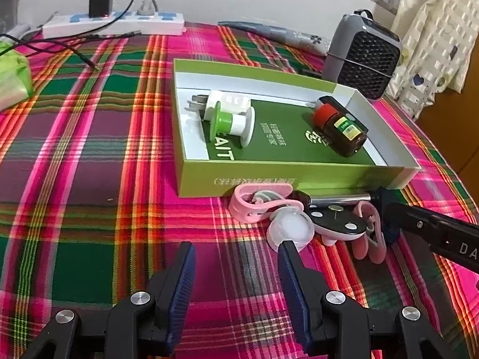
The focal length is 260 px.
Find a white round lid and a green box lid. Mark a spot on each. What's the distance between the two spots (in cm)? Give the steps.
White round lid: pixel (290, 228), depth ≈ 15.3 cm
Green box lid: pixel (278, 176), depth ≈ 17.2 cm
Gap in the image plane ≈ 3.2 cm
Depth gap = 17.2 − 15.3 = 1.9 cm
Distance = √(gap in the image plane² + depth gap²) = √(3.2² + 1.9²) = 3.7 cm
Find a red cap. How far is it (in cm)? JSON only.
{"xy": [324, 116], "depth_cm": 25.0}
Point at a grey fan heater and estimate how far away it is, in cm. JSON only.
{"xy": [362, 58], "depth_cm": 30.3}
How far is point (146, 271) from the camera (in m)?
0.13
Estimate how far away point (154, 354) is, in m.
0.07
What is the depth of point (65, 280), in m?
0.11
